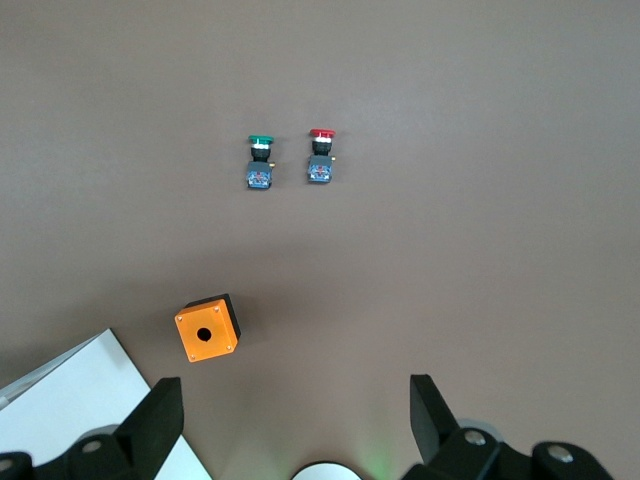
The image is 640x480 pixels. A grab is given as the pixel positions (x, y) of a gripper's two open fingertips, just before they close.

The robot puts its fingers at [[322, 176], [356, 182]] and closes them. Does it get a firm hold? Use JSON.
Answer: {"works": false, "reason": "finger_hits_object"}

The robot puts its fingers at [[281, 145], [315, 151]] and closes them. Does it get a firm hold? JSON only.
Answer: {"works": false, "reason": "finger_hits_object"}

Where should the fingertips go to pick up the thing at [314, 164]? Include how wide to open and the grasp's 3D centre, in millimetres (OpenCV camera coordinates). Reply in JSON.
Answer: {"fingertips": [[302, 165], [337, 170]], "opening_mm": 54, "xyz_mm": [-4, -114, 600]}

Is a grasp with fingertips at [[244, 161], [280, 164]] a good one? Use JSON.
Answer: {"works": true}

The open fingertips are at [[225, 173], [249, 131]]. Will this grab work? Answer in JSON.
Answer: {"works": false, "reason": "slips"}

